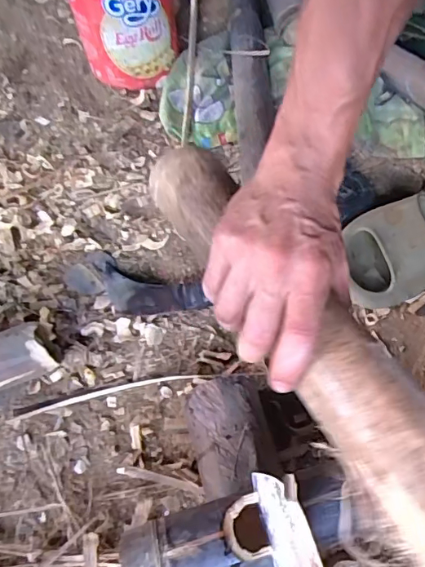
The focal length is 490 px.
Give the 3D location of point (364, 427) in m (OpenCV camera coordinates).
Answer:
(0.086, 0.082, 0.256)

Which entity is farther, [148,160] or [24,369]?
[148,160]

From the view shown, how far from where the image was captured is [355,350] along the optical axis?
0.911 ft

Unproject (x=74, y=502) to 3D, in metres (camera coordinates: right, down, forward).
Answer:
(-0.120, 0.203, 0.465)

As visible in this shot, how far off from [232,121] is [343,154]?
389mm

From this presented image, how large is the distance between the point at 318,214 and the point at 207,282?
8.9cm

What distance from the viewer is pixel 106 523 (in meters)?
0.452

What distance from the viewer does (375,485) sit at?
24.8 centimetres

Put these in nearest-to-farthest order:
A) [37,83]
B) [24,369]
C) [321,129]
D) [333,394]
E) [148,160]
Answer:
[333,394] → [321,129] → [24,369] → [148,160] → [37,83]

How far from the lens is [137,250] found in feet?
2.022

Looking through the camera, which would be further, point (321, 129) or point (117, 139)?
point (117, 139)

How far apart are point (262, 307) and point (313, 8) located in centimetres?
18.1

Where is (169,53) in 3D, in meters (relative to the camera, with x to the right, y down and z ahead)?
(-0.049, -0.319, 0.733)

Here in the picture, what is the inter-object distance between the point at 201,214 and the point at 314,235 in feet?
0.316

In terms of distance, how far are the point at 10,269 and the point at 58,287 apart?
63 mm

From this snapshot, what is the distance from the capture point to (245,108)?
64.2 centimetres

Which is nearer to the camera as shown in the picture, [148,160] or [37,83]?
[148,160]

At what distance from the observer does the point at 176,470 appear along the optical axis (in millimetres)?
464

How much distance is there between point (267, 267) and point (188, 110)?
46.9cm

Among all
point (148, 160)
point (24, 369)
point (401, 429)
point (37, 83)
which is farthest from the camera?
point (37, 83)

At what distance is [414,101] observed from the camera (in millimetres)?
658

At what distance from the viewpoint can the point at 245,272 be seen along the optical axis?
307mm

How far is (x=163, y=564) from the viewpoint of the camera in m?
0.330
